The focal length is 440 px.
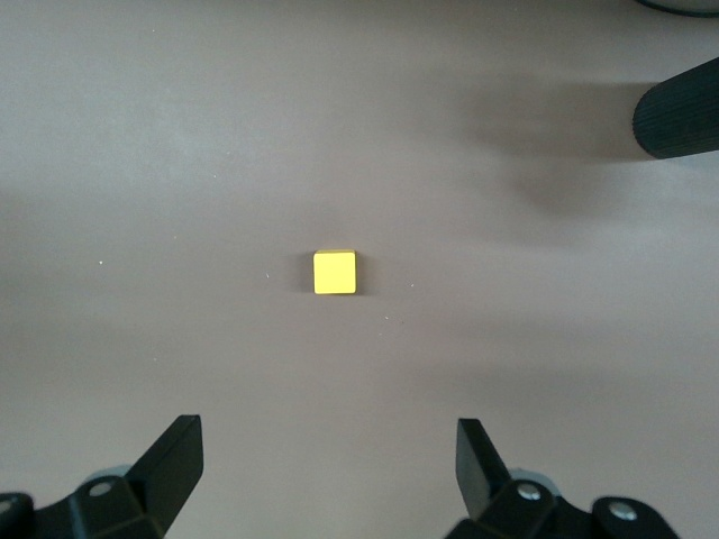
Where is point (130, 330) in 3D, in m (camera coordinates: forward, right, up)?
(0.585, -0.314, -0.081)

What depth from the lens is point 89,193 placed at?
55.9 cm

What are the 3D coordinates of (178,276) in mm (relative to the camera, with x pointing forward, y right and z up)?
(575, -245, -7)

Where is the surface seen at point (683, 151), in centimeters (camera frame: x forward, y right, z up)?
(49.8, 37.1, 13.9)

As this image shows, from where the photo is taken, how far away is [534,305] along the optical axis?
22.98 inches

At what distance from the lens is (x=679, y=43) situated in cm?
53.7

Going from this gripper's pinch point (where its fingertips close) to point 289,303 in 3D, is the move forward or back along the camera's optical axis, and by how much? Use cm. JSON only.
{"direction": "forward", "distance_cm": 41.8}

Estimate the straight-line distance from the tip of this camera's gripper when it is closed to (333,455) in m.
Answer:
0.493

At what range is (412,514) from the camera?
24.67 inches

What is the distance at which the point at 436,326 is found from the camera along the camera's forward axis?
0.587 metres

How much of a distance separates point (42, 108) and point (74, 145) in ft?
0.191

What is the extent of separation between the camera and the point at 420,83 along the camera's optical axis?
54.2 cm

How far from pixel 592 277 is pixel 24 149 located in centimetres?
75.9

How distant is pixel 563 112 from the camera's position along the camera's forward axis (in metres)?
0.548

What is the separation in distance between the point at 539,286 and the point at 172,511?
0.543 meters

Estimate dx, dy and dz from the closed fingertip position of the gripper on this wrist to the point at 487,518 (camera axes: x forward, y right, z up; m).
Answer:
(-0.068, 0.038, 0.005)

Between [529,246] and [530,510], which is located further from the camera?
[529,246]

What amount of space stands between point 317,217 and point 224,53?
0.232 m

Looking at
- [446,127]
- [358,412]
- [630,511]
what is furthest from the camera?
[358,412]

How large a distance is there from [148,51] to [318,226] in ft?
0.987

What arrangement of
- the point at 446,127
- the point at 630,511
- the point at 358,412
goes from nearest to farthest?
1. the point at 630,511
2. the point at 446,127
3. the point at 358,412

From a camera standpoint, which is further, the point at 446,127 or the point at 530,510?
the point at 446,127

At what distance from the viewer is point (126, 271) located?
57.4cm

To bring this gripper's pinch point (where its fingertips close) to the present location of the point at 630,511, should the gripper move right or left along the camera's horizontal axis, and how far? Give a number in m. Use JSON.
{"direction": "right", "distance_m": 0.069}

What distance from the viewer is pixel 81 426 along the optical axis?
23.80 inches

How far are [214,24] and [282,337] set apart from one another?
0.405 m

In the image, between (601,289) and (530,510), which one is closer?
(530,510)
